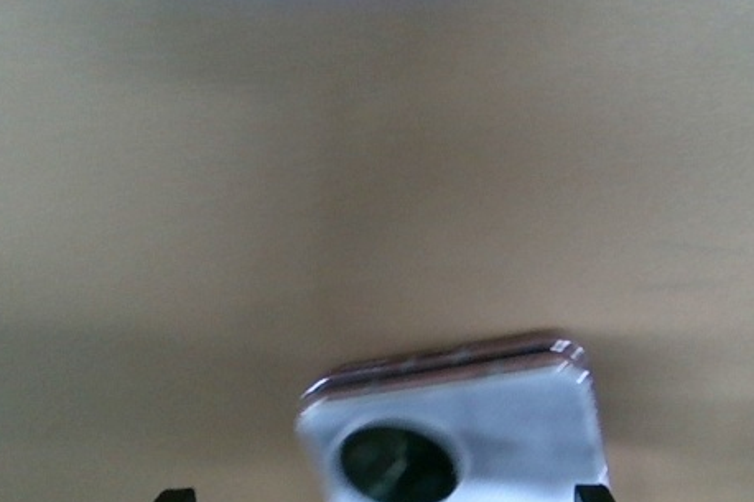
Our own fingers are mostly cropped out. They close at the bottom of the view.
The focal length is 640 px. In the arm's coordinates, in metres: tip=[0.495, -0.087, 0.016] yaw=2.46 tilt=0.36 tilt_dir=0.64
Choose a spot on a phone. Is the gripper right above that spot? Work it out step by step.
Phone: pixel (458, 473)
Where the gripper would land: (394, 454)
Gap right in the image ≈ 0.019 m
Gap up in the image ≈ -0.005 m
Image right, in the arm's axes = (cos(yaw), sin(yaw)) = (cos(2.46), sin(2.46)) = (-0.777, 0.630)
Image up, in the arm's axes = (-sin(yaw), cos(yaw)) = (-0.630, -0.777)
Move = gap right * image right + gap up * image up = 0.019 * (-0.777, 0.630) + (-0.005) * (-0.630, -0.777) = (-0.012, 0.016) m
Goal = tip + move = (0.495, -0.087) + (-0.012, 0.016) = (0.483, -0.071) m
Length of the move = sqrt((-0.012)^2 + 0.016^2) = 0.02000 m
Lined up (within 0.02 m)? 0.02000 >= 0.02, so no
